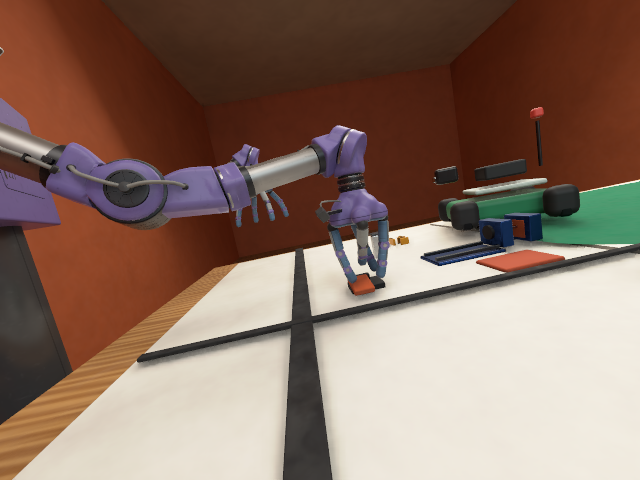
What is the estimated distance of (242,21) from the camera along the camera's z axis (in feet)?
13.329

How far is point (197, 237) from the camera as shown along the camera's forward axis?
4679 mm

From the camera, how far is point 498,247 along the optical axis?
718 mm

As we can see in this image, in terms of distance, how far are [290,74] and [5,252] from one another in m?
6.559

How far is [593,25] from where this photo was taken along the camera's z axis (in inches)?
151.61

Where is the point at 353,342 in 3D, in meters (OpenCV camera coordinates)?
(0.052, 0.160, 0.414)

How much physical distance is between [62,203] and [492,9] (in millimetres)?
7305

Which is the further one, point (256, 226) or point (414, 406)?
point (256, 226)

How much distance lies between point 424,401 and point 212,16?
5.209 metres

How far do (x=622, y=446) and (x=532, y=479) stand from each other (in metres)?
0.077

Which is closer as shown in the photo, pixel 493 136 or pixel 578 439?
pixel 578 439

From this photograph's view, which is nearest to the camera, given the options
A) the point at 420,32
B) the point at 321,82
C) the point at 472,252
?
the point at 472,252

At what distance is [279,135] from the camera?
22.769ft

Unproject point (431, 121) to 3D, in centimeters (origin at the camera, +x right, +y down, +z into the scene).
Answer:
(303.1, -322.1, 722.0)

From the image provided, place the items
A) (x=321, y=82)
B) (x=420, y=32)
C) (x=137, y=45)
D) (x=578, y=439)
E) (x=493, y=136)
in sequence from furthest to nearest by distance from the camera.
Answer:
1. (x=321, y=82)
2. (x=493, y=136)
3. (x=420, y=32)
4. (x=137, y=45)
5. (x=578, y=439)

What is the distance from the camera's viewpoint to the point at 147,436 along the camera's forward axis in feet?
0.996

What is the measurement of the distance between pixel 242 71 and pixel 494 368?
6533 millimetres

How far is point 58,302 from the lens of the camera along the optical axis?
1926 mm

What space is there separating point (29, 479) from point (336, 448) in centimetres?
32.5

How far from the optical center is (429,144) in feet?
23.926

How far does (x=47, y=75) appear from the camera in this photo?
2.236 meters

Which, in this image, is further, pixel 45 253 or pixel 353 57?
pixel 353 57

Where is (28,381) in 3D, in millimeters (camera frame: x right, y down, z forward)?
(-635, 308, 579)
